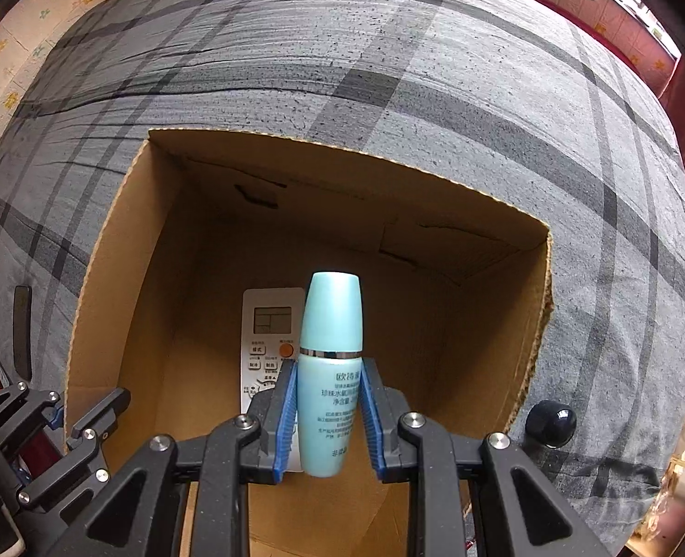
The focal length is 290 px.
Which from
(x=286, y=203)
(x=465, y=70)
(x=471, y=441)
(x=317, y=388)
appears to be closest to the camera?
(x=471, y=441)

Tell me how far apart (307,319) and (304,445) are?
0.053 meters

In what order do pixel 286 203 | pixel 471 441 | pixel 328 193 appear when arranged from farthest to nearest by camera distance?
pixel 286 203, pixel 328 193, pixel 471 441

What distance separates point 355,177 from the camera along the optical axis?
12.4cm

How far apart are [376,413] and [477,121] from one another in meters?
0.285

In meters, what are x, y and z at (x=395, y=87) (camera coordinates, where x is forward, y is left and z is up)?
(0.246, -0.057, 0.200)

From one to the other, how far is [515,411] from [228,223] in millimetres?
235

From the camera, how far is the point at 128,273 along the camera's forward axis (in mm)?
136

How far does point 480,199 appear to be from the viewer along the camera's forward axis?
106 mm

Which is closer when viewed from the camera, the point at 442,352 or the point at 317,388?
the point at 317,388

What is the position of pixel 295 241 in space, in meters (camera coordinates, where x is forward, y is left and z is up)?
(0.218, 0.036, 0.028)

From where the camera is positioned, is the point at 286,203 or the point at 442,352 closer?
the point at 286,203

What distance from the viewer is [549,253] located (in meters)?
0.100

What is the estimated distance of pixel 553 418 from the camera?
0.157m

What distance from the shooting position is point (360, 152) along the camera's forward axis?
108 millimetres

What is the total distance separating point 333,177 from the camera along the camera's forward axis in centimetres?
13.1

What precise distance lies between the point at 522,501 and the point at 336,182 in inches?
5.73

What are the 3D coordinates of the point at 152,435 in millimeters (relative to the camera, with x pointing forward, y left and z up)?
(189, 174, -142)

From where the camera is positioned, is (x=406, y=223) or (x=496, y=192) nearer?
(x=406, y=223)

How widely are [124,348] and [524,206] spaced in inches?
13.25

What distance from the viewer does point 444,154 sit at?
0.750 feet

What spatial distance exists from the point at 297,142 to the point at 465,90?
255 mm

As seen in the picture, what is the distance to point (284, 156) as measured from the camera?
0.124 m
